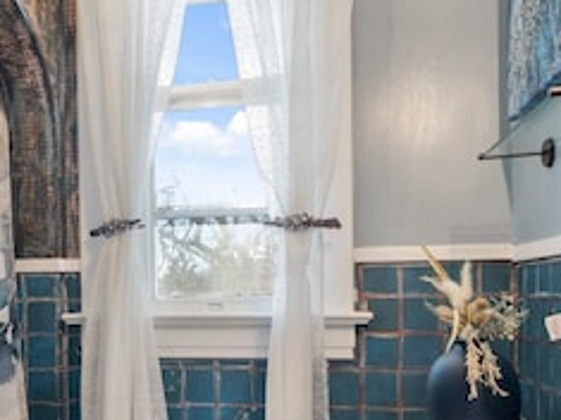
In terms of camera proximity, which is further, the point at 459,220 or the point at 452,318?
the point at 459,220

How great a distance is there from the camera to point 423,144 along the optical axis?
196cm

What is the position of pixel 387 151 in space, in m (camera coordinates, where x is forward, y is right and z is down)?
(1.96, 0.29, -0.15)

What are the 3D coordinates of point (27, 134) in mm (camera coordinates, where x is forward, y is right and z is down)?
(1871, -778, -227)

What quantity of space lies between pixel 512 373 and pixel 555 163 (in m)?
0.48

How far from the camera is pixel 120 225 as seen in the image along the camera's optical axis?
1.74 metres

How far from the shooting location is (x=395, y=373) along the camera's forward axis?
1827 mm

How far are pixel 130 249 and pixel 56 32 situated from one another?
0.71 metres

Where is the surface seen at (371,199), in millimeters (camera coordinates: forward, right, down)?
(1934, 246, -18)

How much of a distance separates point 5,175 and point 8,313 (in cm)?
41

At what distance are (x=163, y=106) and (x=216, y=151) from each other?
0.79 ft

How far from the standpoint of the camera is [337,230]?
6.04 feet

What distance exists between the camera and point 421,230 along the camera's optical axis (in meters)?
1.91

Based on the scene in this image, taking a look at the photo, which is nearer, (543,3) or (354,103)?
(543,3)

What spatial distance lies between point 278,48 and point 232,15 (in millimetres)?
160

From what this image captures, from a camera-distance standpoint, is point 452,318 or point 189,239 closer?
point 452,318

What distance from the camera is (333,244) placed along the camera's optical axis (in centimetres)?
187

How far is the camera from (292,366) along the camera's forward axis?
1.69 meters

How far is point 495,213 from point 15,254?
1427 millimetres

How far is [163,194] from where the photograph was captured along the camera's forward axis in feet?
6.45

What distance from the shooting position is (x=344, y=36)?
186cm
